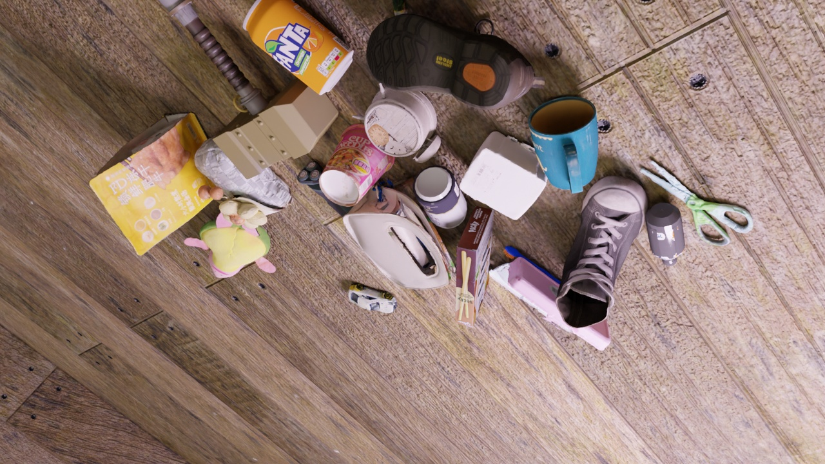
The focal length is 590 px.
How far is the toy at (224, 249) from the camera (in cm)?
121.8
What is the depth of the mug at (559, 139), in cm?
77.4
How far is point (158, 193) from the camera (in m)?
1.009
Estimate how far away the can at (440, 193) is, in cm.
91.7
